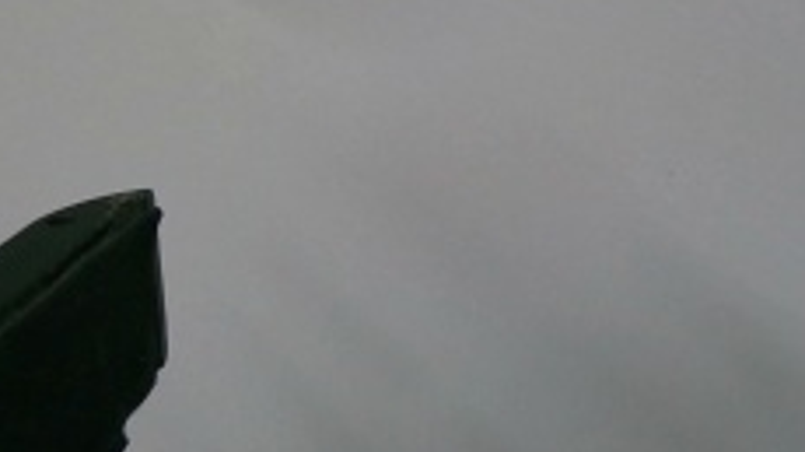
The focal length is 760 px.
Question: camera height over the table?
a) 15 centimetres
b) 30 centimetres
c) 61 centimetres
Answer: a

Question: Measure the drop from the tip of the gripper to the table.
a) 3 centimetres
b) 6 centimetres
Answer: b

